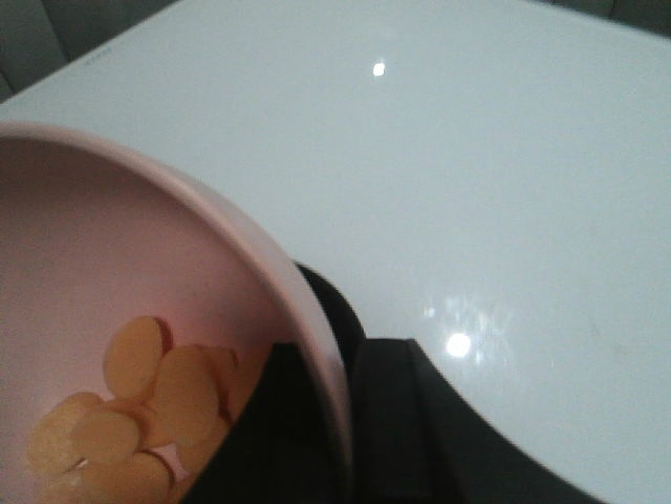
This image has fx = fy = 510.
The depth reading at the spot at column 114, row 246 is 14.9 cm.
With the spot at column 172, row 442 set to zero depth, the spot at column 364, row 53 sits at 49.2 cm.
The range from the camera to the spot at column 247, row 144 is 54.7 cm.
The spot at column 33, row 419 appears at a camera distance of 15.7 cm.
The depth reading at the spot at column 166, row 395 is 15.3 cm.
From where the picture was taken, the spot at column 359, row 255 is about 43.9 cm away.
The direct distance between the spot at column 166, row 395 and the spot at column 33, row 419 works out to 4.3 cm.
